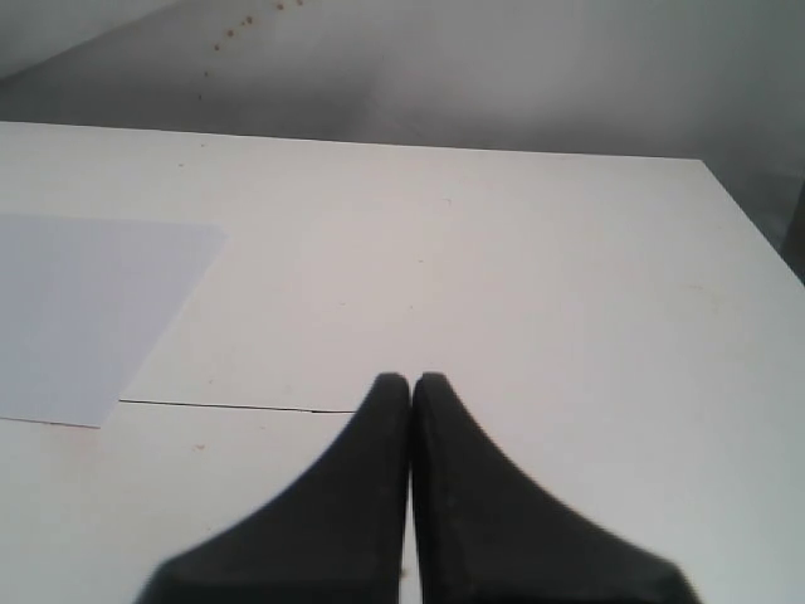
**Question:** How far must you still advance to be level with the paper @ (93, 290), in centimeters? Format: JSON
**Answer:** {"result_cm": 30.6}

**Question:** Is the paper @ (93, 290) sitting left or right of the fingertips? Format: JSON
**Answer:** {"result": "left"}

